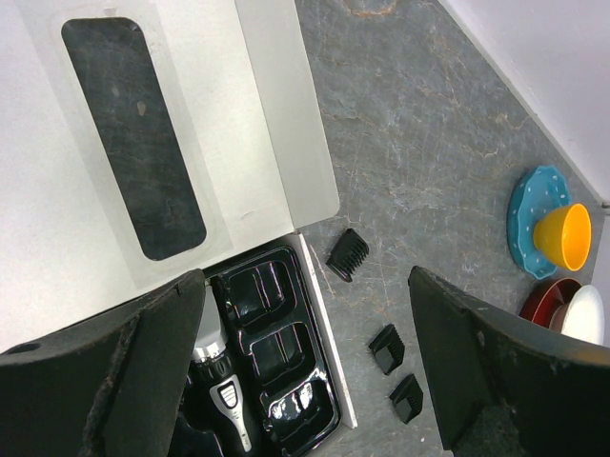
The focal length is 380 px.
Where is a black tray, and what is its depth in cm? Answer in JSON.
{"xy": [259, 289], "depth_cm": 30.6}
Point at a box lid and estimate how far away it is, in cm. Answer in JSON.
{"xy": [230, 59], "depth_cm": 27.1}
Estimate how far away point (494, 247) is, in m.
0.595
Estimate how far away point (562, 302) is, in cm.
70.4
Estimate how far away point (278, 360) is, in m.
0.327
